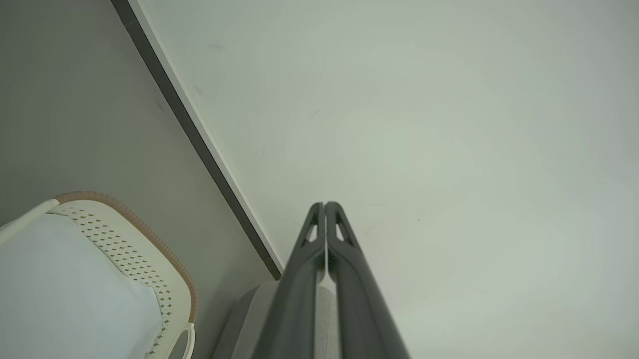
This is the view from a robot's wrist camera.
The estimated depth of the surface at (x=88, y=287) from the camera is 0.364 m.
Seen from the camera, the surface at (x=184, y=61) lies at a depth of 0.584 m.
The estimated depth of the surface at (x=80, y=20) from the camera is 0.451 m.
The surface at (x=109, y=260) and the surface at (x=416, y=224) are 0.778 m apart.
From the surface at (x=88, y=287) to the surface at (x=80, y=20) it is 0.515 m.
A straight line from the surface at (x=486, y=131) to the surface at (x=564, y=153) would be 0.224 m long.
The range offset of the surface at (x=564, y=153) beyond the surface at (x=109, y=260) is 0.201 m.
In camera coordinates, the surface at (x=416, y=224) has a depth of 0.790 m.
